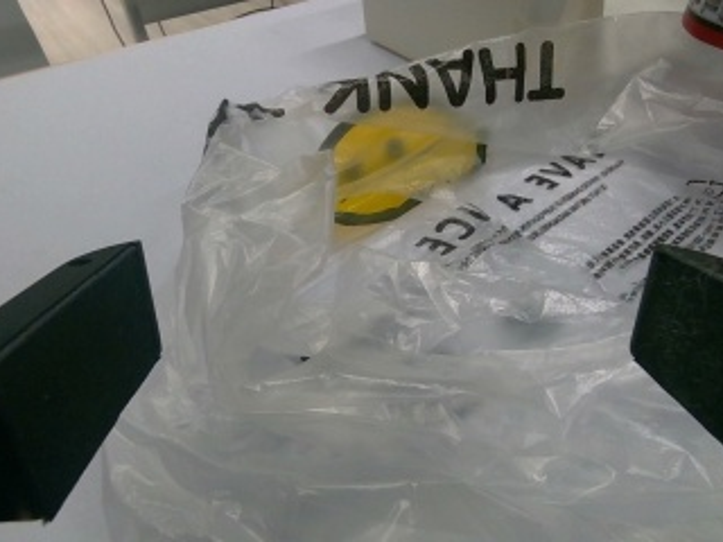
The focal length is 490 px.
> State how much farther from the camera pixel x=559, y=500 is than pixel x=136, y=315. Report lengths in inches.
2.0
> State how much farther from the camera pixel x=663, y=95 is than pixel x=593, y=479. Report lengths in inches.
4.2
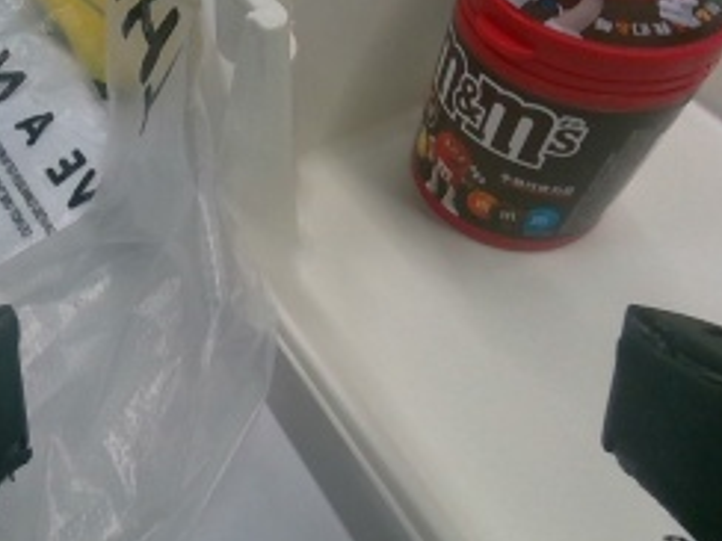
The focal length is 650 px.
> State how much farther from the camera pixel x=279, y=60 is than pixel x=690, y=403. Report lengths in inches.
2.3
> State how much farther from the camera pixel x=412, y=22 is than pixel x=368, y=527. Report lengths in inches.
2.1
